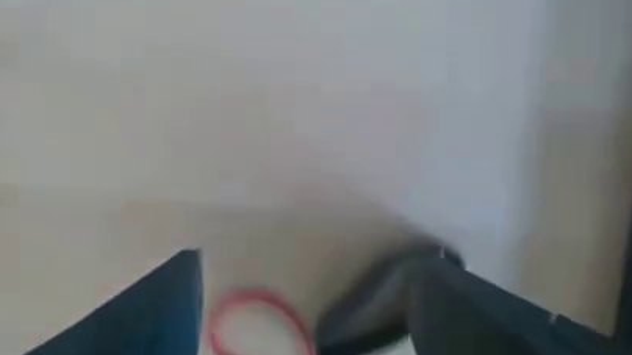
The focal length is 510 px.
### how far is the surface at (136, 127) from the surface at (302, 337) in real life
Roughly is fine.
~4 inches

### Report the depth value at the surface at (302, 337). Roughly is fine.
8 inches, roughly.

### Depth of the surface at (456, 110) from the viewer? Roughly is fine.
Looks like 8 inches.

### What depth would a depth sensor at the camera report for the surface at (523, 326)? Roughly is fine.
Roughly 3 inches.

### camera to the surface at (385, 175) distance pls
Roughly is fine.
The depth is 8 inches.

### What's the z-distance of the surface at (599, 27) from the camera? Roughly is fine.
Estimated at 8 inches.

